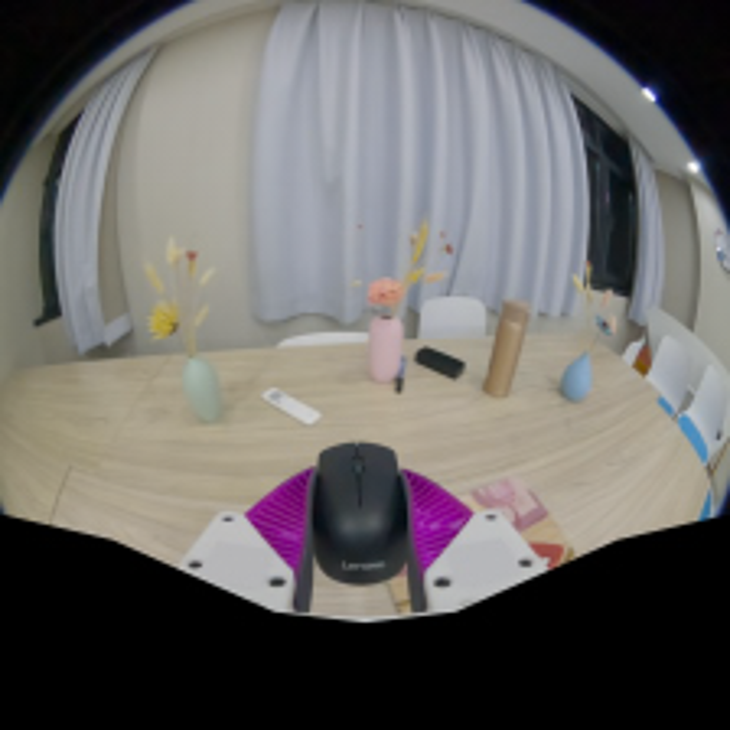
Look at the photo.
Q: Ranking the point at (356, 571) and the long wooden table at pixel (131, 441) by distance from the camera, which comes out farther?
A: The long wooden table at pixel (131, 441) is further away.
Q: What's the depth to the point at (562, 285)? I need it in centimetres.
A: Estimated at 123.0cm.
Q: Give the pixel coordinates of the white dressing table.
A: I can't spot any white dressing table.
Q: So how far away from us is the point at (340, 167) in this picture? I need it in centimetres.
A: It's about 81.0cm away.
